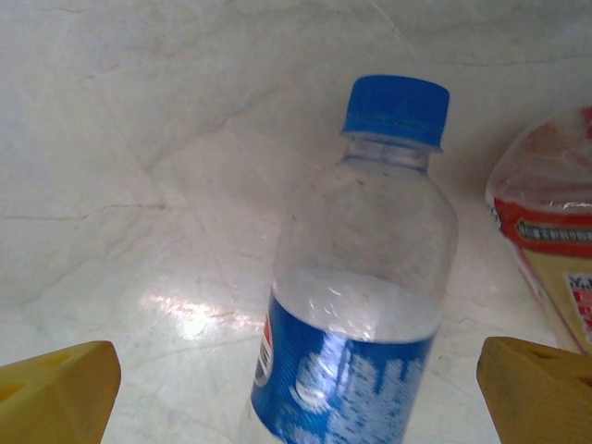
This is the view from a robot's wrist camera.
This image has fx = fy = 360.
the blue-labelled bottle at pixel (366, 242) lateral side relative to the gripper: right
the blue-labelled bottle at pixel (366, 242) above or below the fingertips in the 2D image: above
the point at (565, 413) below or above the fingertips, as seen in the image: below
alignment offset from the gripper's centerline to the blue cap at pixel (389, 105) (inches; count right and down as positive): [1.0, -2.3]
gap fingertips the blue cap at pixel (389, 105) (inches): 2.9
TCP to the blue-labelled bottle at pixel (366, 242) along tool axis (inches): 1.0
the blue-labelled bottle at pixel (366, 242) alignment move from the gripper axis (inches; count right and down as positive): [0.8, -0.8]
